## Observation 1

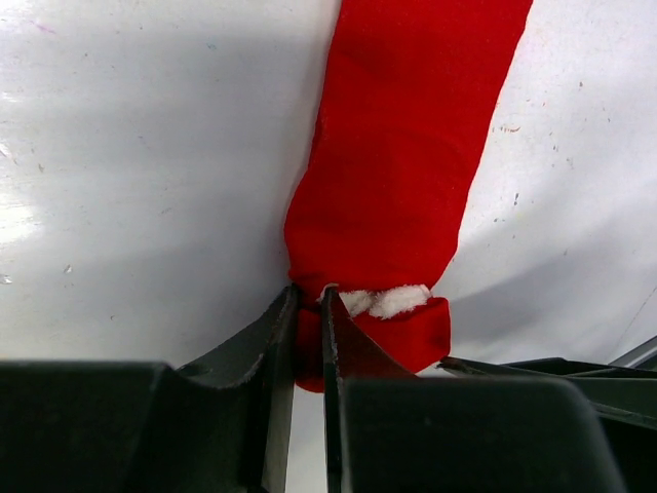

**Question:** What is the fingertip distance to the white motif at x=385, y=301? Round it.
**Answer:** 3 cm

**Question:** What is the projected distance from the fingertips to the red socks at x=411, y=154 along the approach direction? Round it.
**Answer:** 4 cm

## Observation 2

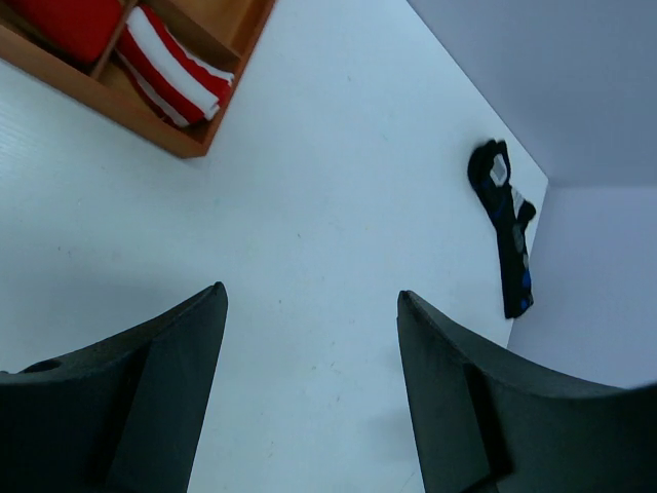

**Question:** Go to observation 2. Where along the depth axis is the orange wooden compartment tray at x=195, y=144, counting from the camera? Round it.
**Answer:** 31 cm

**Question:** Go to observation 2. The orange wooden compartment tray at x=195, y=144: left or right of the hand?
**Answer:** left

